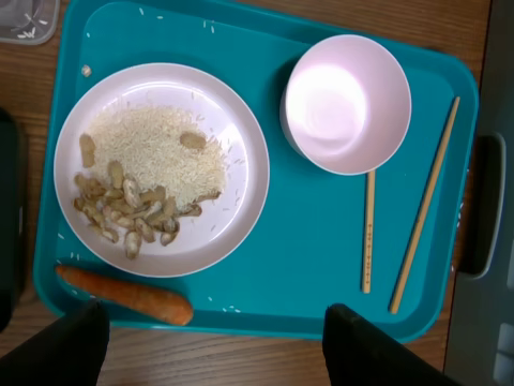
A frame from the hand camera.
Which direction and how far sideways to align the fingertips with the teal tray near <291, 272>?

It comes to 7.6 cm right.

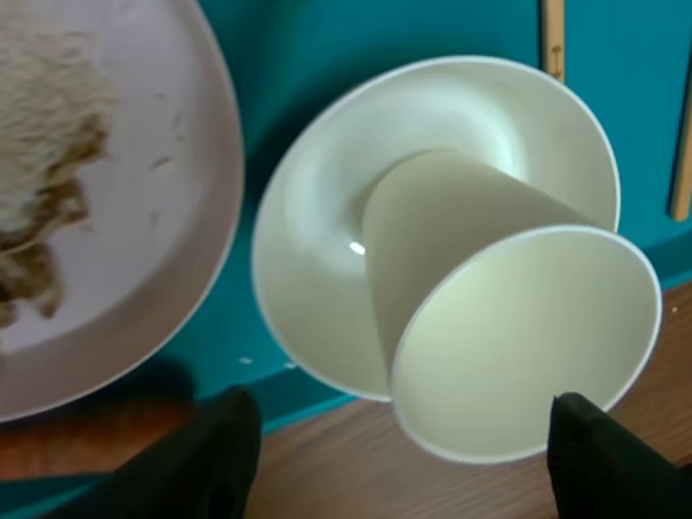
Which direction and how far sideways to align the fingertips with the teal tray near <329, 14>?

It comes to 2.4 cm left.

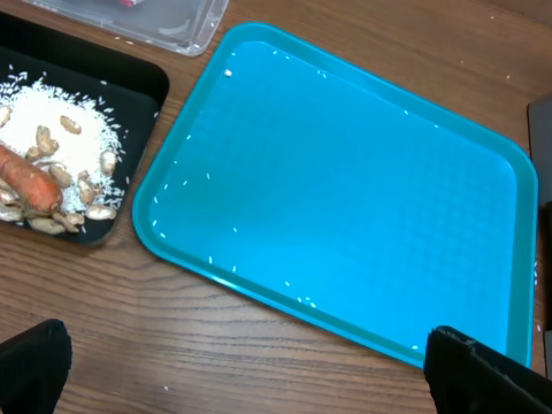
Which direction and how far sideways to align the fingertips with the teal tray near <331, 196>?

It comes to 8.6 cm right.

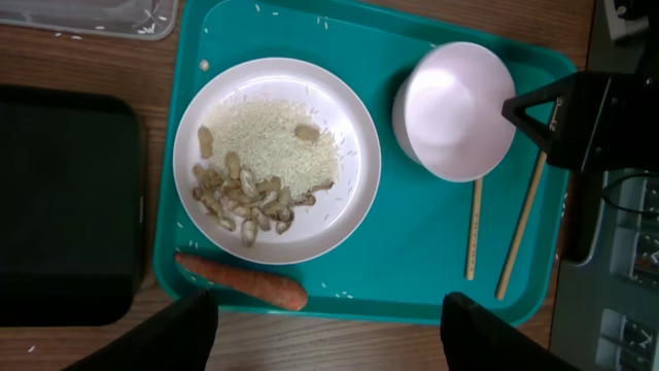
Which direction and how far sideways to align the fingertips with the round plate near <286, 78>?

It comes to 4.0 cm left.

